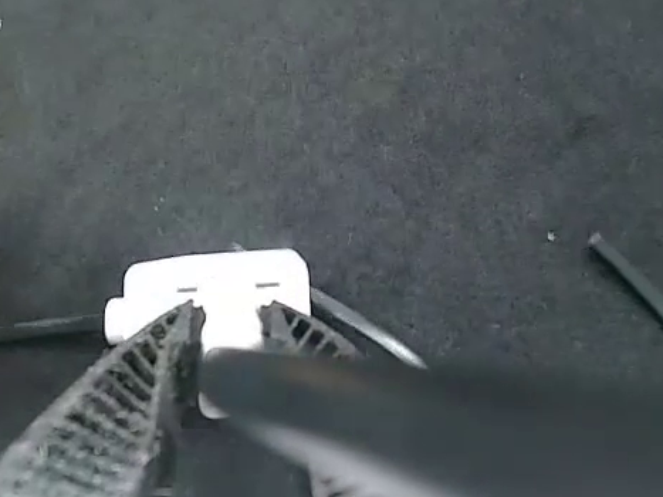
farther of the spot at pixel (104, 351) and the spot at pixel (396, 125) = spot at pixel (396, 125)
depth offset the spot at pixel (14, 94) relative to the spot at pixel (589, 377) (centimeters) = 4.0
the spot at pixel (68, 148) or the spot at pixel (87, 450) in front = spot at pixel (87, 450)
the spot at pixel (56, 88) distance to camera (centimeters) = 22.5
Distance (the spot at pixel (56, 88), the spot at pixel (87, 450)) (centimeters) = 17.4
